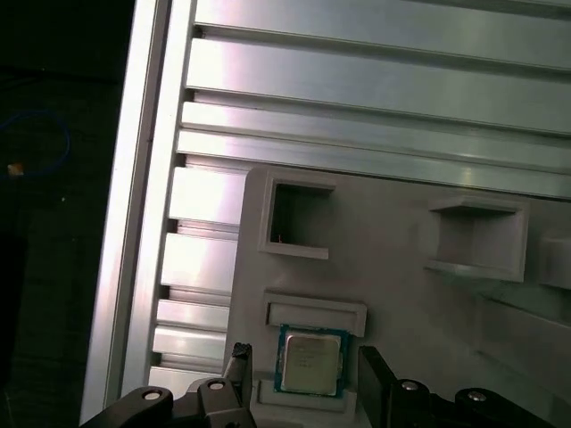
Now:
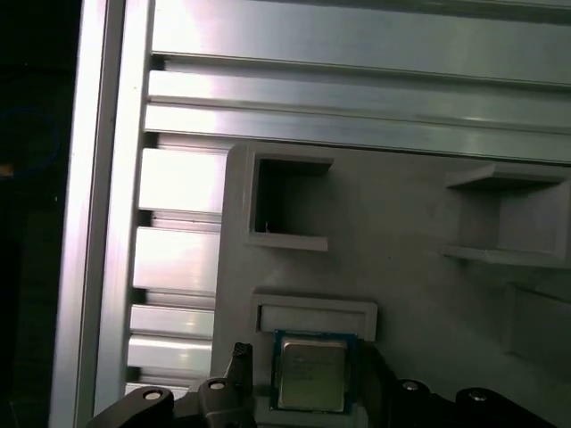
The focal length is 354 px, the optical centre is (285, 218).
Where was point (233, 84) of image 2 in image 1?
[253, 116]
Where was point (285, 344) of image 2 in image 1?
[289, 336]
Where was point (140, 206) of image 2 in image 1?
[170, 215]
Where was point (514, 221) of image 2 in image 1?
[483, 241]
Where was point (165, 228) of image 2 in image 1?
[190, 235]
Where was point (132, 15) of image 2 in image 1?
[171, 55]
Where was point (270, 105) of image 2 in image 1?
[284, 135]
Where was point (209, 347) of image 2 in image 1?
[223, 338]
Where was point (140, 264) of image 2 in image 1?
[167, 265]
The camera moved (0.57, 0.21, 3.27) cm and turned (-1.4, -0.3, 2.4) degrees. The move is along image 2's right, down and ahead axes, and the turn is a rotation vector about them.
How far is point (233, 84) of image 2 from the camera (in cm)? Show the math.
In image 1: (253, 116)
Lens distortion: small
Corrected for the turn = (253, 116) rotated by (1.4, 0.3, -2.4) degrees = (250, 108)
Shift in y = 108 - 84 = 24 px
Pixels from centre = 108 - 218 = -110 px
Depth = (focal length · move down - pixels from centre · move ahead) / shift = (354 · 0.21 - (-110) · 3.27) / 24 = (74.34 - (-359.7)) / 24 = 434.04 / 24 = 18.1 cm
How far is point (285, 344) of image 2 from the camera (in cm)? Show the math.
In image 1: (289, 336)
Lens distortion: small
Corrected for the turn = (289, 336) rotated by (1.4, 0.3, -2.4) degrees = (296, 326)
Shift in y = 326 - 344 = -18 px
Pixels from centre = 326 - 218 = 108 px
Depth = (focal length · move down - pixels from centre · move ahead) / shift = (354 · 0.21 - 108 · 3.27) / (-18) = (74.34 - 353.16) / (-18) = -278.82 / (-18) = 15.5 cm
